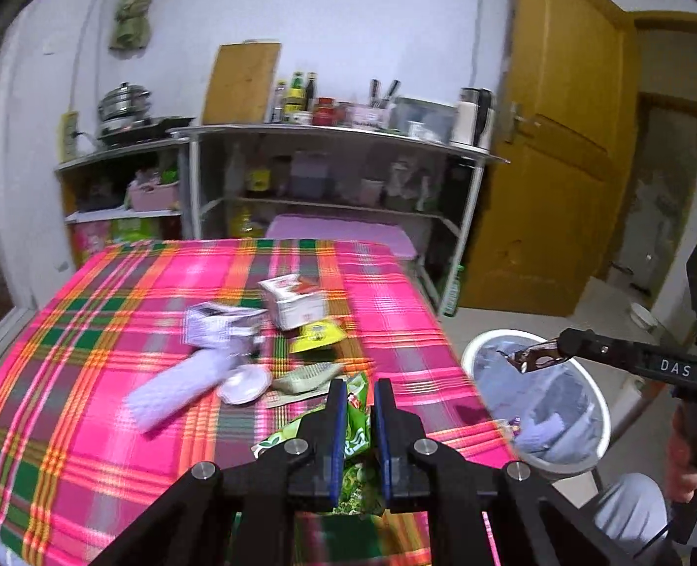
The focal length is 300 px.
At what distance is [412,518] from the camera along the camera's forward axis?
0.154 meters

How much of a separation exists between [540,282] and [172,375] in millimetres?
1563

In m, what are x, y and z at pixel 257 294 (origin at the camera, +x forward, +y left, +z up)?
(0.383, 0.119, -0.014)

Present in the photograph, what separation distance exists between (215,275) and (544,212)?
52.25 inches

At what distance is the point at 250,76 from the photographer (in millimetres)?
1078

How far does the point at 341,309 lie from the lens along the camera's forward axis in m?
0.370

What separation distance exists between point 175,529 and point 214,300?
0.349 m

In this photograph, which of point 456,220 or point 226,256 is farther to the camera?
point 456,220

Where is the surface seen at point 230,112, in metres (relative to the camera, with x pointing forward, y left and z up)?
(1.121, 0.528, 0.767)

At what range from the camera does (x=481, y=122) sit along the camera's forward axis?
83.8 centimetres

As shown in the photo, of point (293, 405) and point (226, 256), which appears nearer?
point (293, 405)

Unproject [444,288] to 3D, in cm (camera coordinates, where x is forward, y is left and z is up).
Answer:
(120.7, -39.5, -2.0)

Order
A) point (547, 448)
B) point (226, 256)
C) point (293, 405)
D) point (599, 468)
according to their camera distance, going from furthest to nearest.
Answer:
point (599, 468), point (226, 256), point (547, 448), point (293, 405)

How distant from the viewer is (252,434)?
0.677 ft

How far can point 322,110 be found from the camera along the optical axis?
1150 millimetres

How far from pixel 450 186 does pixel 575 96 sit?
2.546ft

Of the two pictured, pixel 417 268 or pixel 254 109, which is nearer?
pixel 254 109

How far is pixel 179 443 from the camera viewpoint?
0.606 ft

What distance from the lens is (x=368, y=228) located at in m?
1.226

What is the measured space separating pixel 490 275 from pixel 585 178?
0.700 metres

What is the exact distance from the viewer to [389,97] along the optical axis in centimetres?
119.0

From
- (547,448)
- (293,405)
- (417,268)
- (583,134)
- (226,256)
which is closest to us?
(293,405)

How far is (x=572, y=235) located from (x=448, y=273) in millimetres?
727
